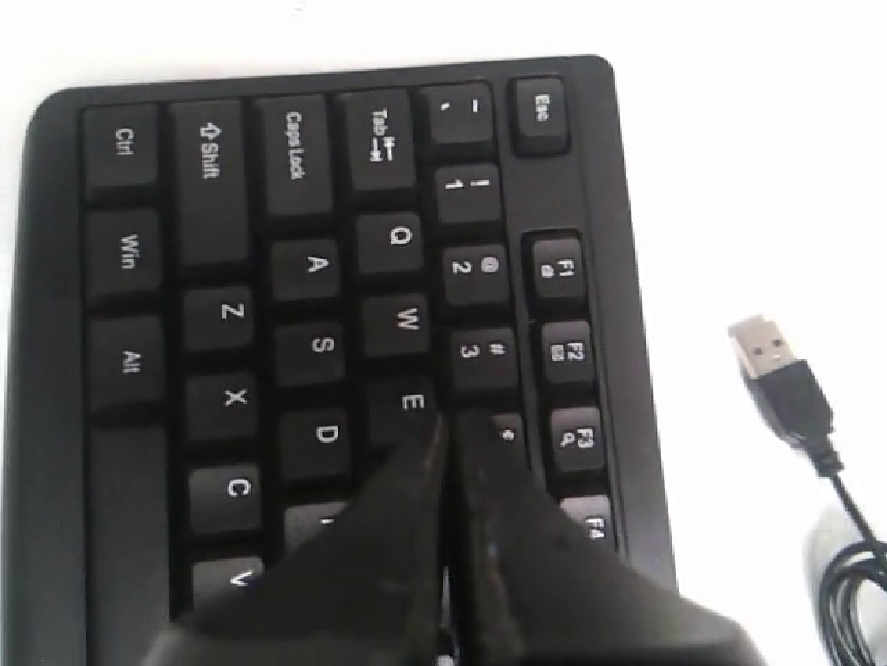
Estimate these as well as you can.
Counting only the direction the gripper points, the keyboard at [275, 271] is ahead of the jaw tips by 4.4cm.
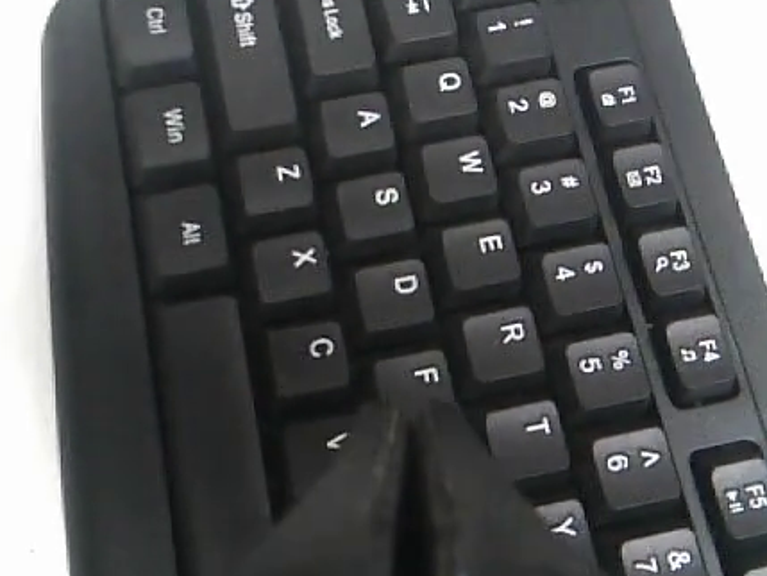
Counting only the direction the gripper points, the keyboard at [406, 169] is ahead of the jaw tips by 8.2cm.
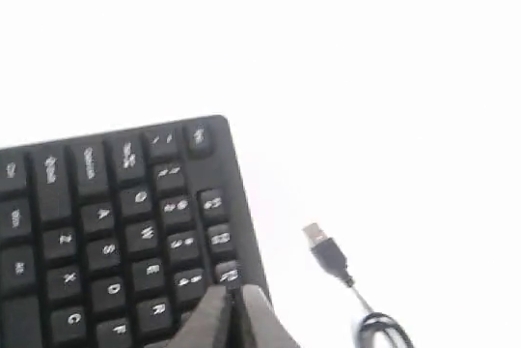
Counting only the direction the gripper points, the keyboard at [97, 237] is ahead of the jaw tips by 11.4cm.
